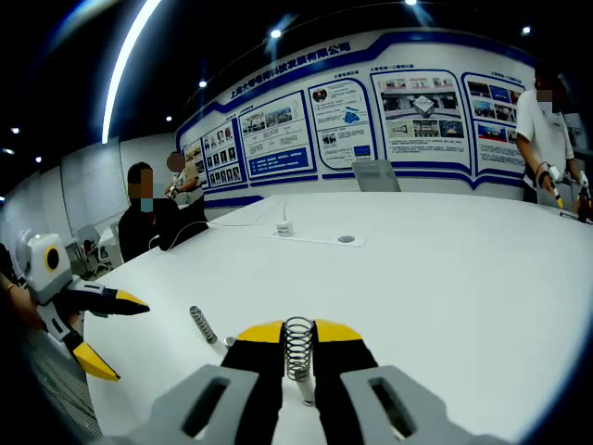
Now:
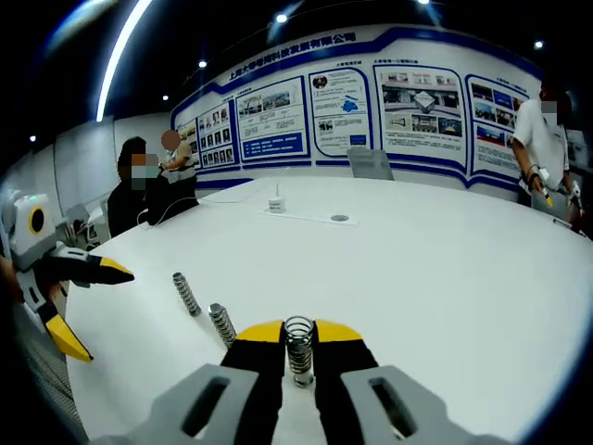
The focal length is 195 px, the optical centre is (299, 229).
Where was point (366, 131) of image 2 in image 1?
[369, 141]
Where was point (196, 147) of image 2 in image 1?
[203, 167]
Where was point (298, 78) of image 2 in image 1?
[298, 92]
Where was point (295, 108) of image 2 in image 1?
[297, 124]
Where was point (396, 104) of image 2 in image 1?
[396, 111]
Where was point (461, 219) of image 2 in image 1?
[467, 228]
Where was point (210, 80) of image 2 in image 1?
[212, 99]
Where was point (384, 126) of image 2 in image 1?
[386, 135]
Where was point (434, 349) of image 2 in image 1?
[433, 367]
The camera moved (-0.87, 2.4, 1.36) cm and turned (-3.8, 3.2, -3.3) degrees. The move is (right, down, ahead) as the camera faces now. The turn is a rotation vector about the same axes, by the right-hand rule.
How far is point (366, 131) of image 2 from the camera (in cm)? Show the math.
Match in image 1: (369, 141)
Lens distortion: too large to triangulate
Estimated depth ≈ 180.1 cm
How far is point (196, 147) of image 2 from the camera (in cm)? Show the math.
Match in image 1: (203, 167)
Lens distortion: too large to triangulate
Estimated depth ≈ 328.6 cm
